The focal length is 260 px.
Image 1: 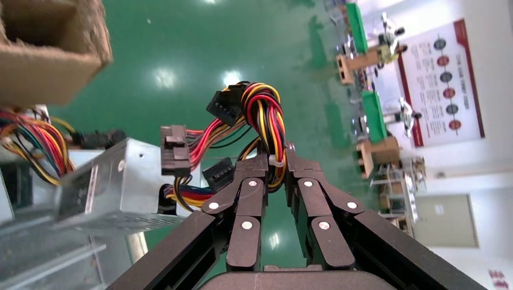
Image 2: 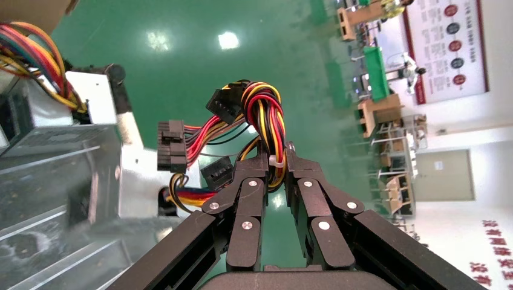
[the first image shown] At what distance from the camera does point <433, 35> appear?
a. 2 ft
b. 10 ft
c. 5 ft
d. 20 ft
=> d
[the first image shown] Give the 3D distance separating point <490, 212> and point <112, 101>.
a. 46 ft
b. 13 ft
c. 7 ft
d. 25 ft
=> d
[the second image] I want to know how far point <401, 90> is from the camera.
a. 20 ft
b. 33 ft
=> a
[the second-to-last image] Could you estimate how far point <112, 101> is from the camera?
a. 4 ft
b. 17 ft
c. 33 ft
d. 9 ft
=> a
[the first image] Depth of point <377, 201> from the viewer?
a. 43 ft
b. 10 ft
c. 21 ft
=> c
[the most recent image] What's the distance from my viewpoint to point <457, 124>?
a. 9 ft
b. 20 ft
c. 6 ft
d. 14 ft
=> b
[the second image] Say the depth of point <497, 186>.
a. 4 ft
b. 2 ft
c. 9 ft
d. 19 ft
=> d
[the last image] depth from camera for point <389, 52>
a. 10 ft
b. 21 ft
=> b
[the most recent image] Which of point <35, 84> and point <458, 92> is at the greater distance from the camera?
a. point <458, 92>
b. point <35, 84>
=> a
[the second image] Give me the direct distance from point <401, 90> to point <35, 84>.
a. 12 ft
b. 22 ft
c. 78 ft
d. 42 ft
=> b
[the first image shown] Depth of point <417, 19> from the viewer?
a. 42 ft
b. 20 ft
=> b
